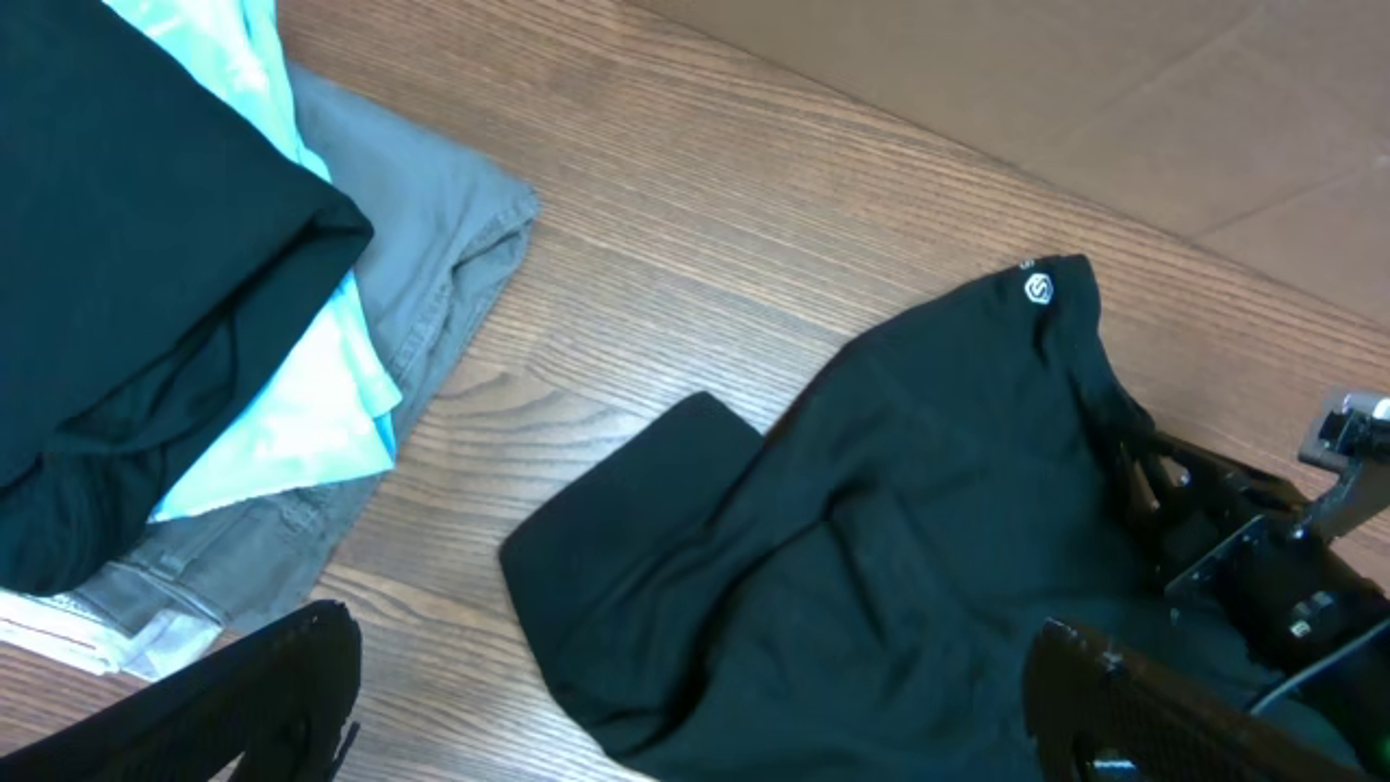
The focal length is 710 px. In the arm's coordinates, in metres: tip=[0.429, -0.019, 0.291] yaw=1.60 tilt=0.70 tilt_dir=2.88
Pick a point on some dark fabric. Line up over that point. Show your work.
Dark fabric: at (789, 589)
Where the gripper would land: (564, 567)
Offset right in the image ~ 0.121 m
Offset up in the image ~ -0.012 m
Image right, in the arm's axes = (cos(yaw), sin(yaw)) = (cos(1.60), sin(1.60)) = (-0.029, 1.000)
Image up, in the arm's axes = (-sin(yaw), cos(yaw)) = (-1.000, -0.029)
Move = offset right * image right + offset up * image up = 0.121 * (-0.029, 1.000) + (-0.012) * (-1.000, -0.029) = (0.008, 0.121) m
Target = tip + move = (0.429, -0.019) + (0.008, 0.121) = (0.437, 0.102) m
Distance to move = sqrt(0.008**2 + 0.121**2) = 0.121 m
Lined up before moving (within 0.02 m)? 0.121 >= 0.02, so no
